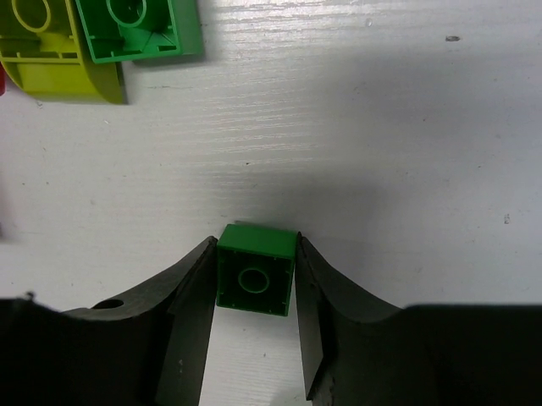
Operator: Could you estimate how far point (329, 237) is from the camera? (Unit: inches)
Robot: About 5.9 inches.
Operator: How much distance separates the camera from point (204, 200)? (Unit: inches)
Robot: About 6.0 inches.
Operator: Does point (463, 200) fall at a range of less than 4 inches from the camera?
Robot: No.
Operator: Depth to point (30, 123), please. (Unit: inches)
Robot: About 5.9 inches.
